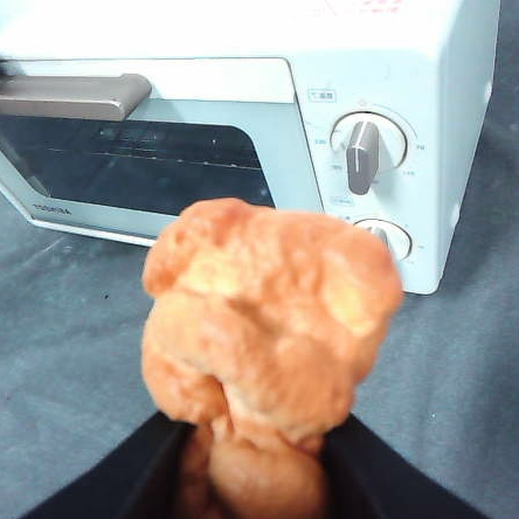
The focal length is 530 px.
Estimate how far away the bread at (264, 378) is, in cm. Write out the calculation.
Actual size ≈ 4.3 cm
Endpoints: (144, 378), (362, 378)
Size in the image = 362 - 144 = 218 px
Distance from the camera = focal length * actual size / size in the image = 530 * 4.3 / 218 = 10.5 cm
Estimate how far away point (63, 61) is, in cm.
28.5
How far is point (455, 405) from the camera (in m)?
0.32
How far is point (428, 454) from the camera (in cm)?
31.2
